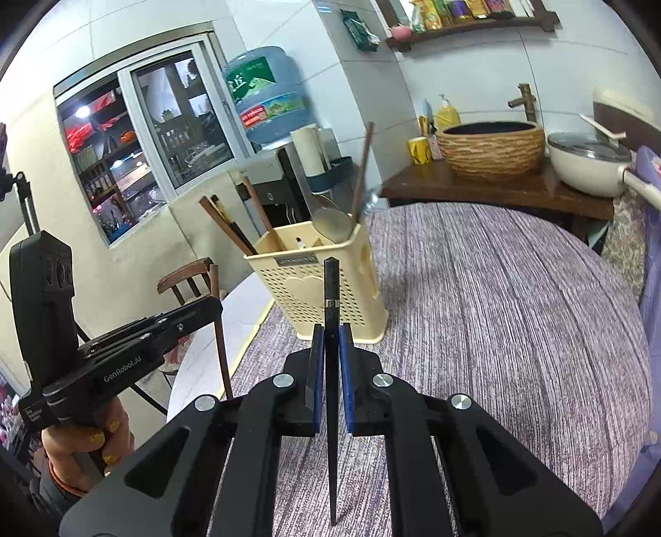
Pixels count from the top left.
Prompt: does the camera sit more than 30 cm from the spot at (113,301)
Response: yes

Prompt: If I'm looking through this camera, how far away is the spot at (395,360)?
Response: 28.3 cm, roughly.

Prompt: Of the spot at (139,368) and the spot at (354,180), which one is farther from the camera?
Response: I'd go with the spot at (354,180).

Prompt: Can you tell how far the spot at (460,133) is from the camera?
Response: It's about 76.3 cm away.

